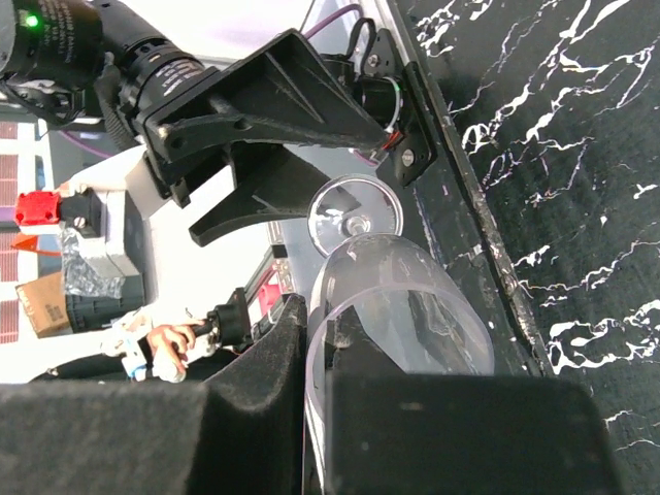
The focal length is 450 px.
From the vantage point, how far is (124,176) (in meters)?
0.247

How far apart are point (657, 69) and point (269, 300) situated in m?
0.854

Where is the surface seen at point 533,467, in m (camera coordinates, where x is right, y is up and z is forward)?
(0.014, -0.015, 0.029)

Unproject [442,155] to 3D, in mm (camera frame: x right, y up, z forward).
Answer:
(124, 101, 485)

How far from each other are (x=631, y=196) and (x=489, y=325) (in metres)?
0.185

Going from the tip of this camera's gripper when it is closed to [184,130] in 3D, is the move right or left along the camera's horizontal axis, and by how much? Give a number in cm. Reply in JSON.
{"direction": "left", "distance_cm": 6.7}

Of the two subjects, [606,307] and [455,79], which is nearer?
[606,307]

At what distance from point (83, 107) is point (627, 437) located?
450 mm

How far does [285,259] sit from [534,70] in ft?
2.129

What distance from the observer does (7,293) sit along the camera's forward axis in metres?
2.499

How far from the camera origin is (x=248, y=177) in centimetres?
32.8

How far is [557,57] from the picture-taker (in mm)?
352

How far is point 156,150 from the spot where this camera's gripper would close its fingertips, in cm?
13.8

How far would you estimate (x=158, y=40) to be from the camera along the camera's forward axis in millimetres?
283

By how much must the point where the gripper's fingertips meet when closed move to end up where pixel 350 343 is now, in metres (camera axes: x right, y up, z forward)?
(0.007, -0.002, -0.052)

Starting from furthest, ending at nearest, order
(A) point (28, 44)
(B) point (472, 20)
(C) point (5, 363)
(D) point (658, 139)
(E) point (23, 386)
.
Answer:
(C) point (5, 363), (B) point (472, 20), (D) point (658, 139), (A) point (28, 44), (E) point (23, 386)

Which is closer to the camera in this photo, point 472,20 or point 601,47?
point 601,47

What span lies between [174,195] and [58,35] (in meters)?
0.101

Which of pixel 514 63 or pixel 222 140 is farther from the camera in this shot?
pixel 514 63

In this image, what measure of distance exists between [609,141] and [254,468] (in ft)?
1.171

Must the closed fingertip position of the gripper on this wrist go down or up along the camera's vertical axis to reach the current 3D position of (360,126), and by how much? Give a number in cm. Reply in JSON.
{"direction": "up", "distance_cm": 8.6}

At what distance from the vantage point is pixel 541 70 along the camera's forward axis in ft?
1.200

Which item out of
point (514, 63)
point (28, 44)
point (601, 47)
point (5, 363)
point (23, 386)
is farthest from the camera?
point (5, 363)

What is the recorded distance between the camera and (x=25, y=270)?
256.1cm

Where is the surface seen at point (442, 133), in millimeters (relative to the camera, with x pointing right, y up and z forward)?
(123, 123, 481)

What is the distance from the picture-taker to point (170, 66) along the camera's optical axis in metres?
0.270

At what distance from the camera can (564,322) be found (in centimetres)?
36.0
